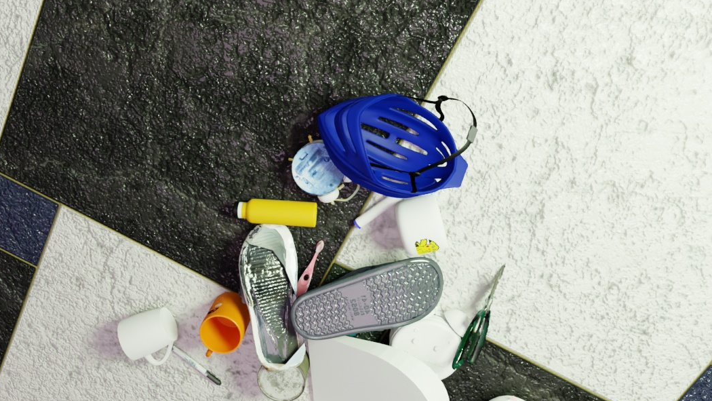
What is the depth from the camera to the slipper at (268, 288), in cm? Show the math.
Opposite edges: (265, 223), (276, 370)
True span across the line of sight ≈ 26.3 cm
Span in the image = √((276 - 265)² + (370 - 223)²) = 147 px
Focal length ≈ 620 px
Distance = focal length × true span / span in the image = 620 × 26.3 / 147 = 110.9 cm
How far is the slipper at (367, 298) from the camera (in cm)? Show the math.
Opposite edges: (290, 316), (443, 284)
True span across the line of sight ≈ 27.0 cm
Span in the image = √((443 - 290)² + (316 - 284)²) = 156 px
Distance = focal length × true span / span in the image = 620 × 27.0 / 156 = 107.3 cm
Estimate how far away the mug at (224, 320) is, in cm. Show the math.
Opposite edges: (239, 296), (207, 356)
True span across the line of sight ≈ 12.7 cm
Span in the image = √((239 - 207)² + (356 - 296)²) = 68 px
Distance = focal length × true span / span in the image = 620 × 12.7 / 68 = 115.8 cm
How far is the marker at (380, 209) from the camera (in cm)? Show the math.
Opposite edges: (356, 228), (400, 198)
True span across the line of sight ≈ 9.0 cm
Span in the image = √((400 - 356)² + (228 - 198)²) = 53 px
Distance = focal length × true span / span in the image = 620 × 9.0 / 53 = 105.3 cm
